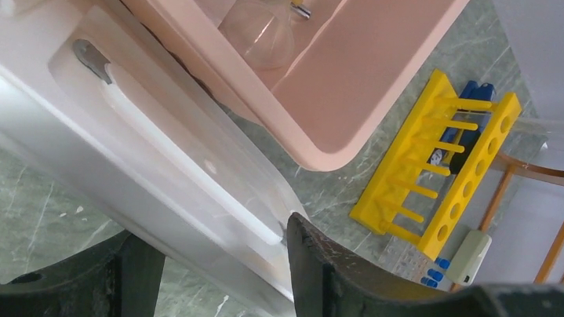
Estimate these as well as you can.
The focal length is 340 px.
wondering how long the yellow tube rack at (x=379, y=206) is
I need it in meters. Digits only. 0.200
Estimate depth: the yellow tube rack at (x=379, y=206). I need it in meters. Digits only. 0.466
